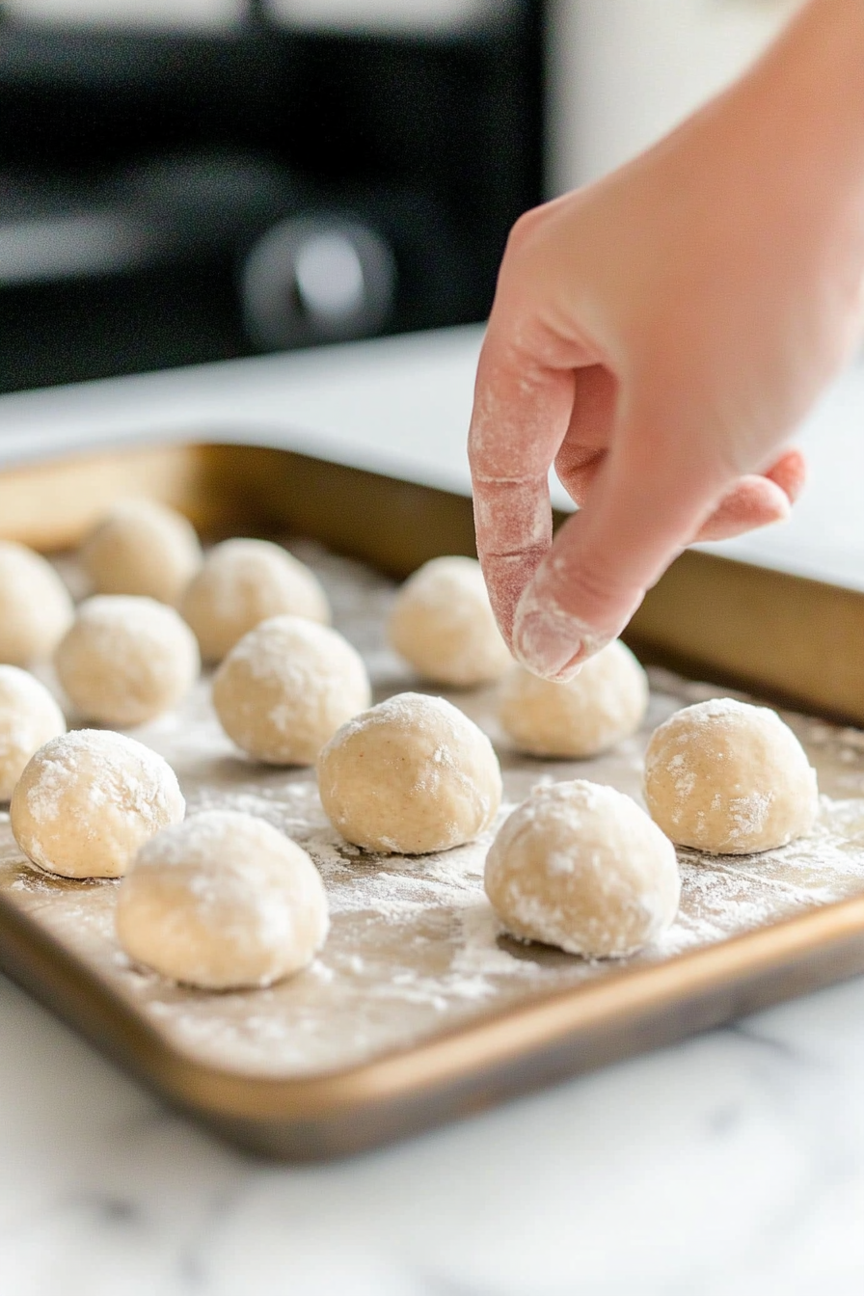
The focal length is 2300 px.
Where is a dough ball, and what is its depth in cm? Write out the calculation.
Pixel: (223, 904)
Edge pixels: (120, 901), (324, 906)
Apparent size = √((324 − 120)² + (906 − 901)²) = 204 px
True size ≈ 3.9 cm
Depth = focal length × true size ÷ apparent size = 2300 × 3.9 ÷ 204 = 44.0 cm
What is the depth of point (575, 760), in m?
0.59
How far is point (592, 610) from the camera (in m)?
0.42
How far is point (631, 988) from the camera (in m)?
0.40
